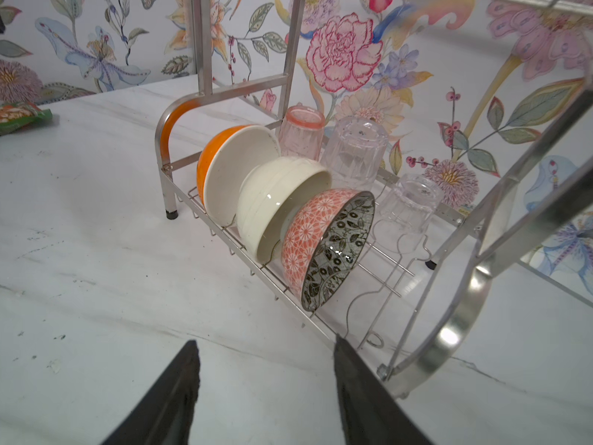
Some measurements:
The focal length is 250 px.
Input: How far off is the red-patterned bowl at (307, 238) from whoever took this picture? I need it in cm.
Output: 19.8 cm
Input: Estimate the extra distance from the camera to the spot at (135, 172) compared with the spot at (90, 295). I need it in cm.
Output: 13.5 cm
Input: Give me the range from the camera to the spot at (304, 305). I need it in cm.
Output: 22.5 cm
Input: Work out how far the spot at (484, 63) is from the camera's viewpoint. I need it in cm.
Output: 40.0 cm
